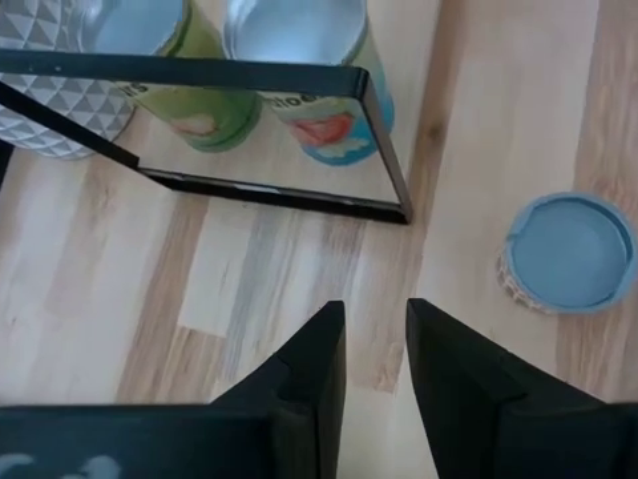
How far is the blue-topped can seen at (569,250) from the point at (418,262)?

That's roughly 9.9 cm.

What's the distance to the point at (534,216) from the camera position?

It's roughly 23.2 cm from the lens.

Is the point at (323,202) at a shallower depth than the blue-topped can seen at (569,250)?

No

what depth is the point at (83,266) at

The camera is 37.8 cm from the point at (83,266).

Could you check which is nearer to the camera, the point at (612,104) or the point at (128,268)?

The point at (612,104) is nearer the lens.

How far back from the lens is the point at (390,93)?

Estimated at 27.2 cm.

